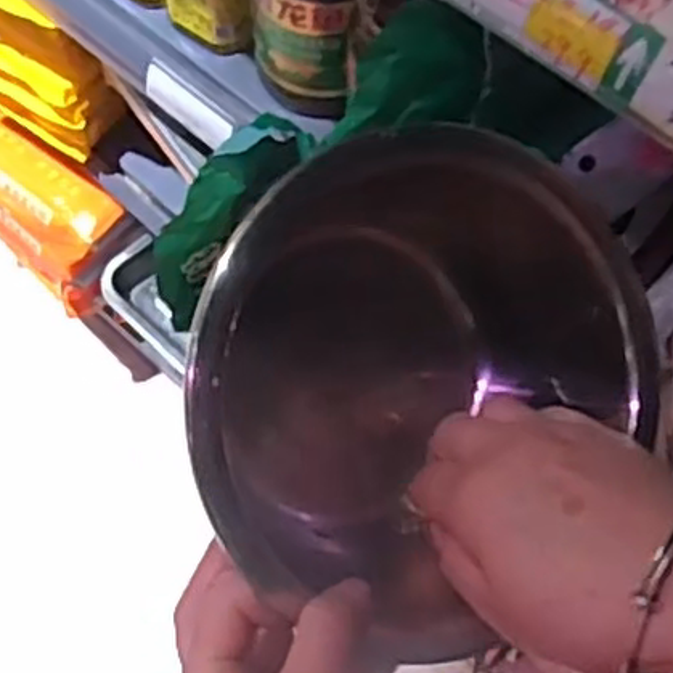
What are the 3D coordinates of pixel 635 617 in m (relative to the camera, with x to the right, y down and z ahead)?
(0.092, 0.087, 0.332)

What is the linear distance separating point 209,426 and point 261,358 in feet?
0.337

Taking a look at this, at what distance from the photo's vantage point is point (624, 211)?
1.721 feet

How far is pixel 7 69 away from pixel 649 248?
72.5 cm

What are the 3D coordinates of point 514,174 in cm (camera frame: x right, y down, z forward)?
(6.8, -6.2, 39.2)

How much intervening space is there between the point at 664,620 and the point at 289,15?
0.468 m

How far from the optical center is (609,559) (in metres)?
0.343

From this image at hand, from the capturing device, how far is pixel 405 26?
45.9 centimetres

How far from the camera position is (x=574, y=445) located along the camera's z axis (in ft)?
1.279

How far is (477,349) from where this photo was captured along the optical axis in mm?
461

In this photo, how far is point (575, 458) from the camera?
376 millimetres

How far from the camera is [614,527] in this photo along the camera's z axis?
0.348 metres

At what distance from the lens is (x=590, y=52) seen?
408 mm

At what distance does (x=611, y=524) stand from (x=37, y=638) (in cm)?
117.9

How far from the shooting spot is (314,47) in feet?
2.255

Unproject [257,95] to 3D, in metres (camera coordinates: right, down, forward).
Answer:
(-0.062, -0.189, 0.785)
